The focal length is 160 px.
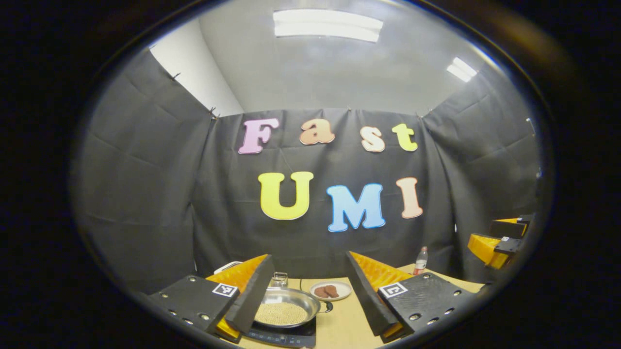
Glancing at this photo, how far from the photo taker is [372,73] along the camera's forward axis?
1.813 m

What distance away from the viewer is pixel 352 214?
893mm

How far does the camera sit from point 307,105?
2626 mm

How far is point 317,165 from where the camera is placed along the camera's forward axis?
3.287 ft

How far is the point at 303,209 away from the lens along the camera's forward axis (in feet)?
2.935

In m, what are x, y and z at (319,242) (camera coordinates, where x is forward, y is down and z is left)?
(0.840, 0.437, -0.057)

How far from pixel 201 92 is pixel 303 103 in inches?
71.24

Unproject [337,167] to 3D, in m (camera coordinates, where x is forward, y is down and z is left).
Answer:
(0.998, -0.069, -0.177)

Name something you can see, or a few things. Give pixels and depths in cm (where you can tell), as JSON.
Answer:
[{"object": "white wall", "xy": [194, 72]}, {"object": "grey ceiling", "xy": [330, 72], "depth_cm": 191.8}]

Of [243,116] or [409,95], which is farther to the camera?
[409,95]

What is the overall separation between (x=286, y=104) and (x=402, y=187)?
101.38 inches

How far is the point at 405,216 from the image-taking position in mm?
873

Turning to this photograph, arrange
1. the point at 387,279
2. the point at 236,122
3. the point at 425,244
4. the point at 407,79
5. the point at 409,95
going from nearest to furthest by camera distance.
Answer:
1. the point at 387,279
2. the point at 425,244
3. the point at 236,122
4. the point at 407,79
5. the point at 409,95

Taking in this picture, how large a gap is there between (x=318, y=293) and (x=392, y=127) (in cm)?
145.0

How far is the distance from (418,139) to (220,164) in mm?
1648

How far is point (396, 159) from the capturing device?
1025 millimetres

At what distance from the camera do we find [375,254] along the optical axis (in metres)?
0.808

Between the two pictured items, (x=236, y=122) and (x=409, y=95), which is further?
(x=409, y=95)
